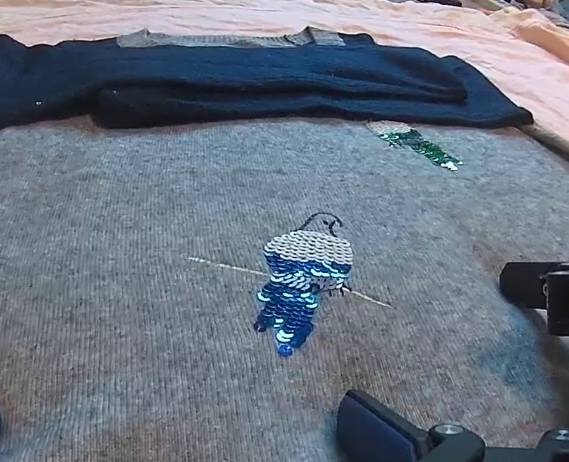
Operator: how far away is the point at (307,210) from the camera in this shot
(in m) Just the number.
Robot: 0.232
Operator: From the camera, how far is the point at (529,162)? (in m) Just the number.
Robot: 0.321
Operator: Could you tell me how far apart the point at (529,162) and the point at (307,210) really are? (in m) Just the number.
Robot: 0.183
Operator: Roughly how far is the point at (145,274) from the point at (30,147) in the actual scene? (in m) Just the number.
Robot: 0.123
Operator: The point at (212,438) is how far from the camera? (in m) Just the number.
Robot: 0.131
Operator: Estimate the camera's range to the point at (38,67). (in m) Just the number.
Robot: 0.347
